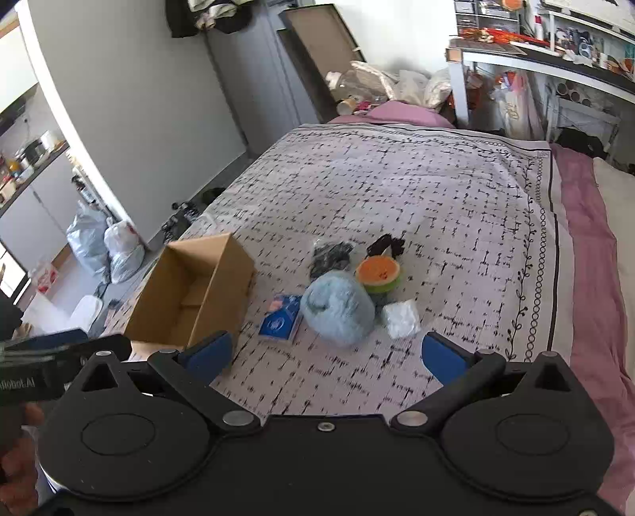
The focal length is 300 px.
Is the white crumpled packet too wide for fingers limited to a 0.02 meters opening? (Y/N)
Y
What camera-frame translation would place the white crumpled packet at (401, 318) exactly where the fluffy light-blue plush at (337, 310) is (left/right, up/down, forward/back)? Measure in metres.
left 0.078 meters; up 0.014 meters; back 0.019 meters
